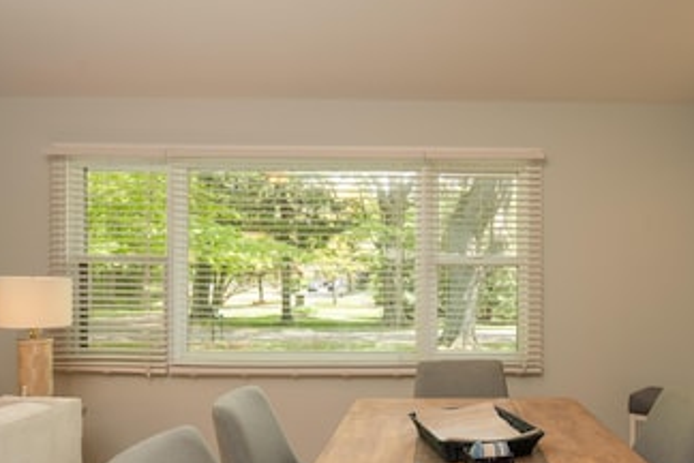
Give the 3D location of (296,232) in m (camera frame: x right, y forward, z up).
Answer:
(-0.27, 4.02, -0.02)

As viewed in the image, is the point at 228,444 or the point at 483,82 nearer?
the point at 228,444

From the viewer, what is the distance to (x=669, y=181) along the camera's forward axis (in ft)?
12.3

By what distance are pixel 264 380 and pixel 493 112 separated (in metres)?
2.02

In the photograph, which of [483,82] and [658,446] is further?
[483,82]

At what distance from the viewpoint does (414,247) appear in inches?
155

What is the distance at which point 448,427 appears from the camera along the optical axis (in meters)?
1.91

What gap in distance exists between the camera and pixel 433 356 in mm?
3863

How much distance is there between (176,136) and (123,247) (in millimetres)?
710

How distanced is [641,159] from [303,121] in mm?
1959

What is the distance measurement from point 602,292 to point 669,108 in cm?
114

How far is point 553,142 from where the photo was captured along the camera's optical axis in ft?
12.6

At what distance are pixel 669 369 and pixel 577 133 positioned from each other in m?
1.47

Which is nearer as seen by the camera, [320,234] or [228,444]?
[228,444]

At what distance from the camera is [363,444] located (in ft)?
6.49

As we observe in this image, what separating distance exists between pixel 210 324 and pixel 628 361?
2.44 m

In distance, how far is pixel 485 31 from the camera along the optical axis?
3.31 metres

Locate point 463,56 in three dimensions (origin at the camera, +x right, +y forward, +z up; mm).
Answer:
(610, 3519, 886)

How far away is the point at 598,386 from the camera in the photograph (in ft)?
12.1

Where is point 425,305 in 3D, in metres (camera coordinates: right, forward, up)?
(0.46, 3.90, -0.43)

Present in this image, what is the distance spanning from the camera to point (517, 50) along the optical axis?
11.2 ft
